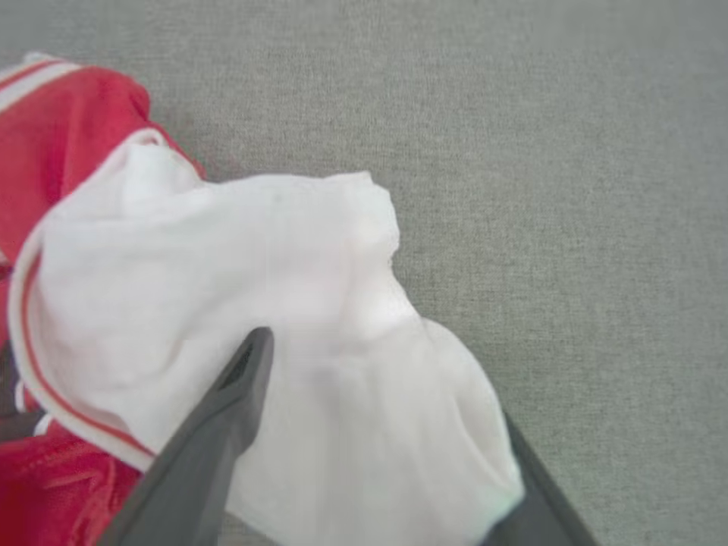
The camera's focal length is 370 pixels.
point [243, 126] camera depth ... 18 centimetres
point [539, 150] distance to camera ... 19 centimetres
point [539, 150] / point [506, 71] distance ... 5 centimetres
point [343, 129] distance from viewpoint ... 18 centimetres
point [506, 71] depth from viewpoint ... 21 centimetres
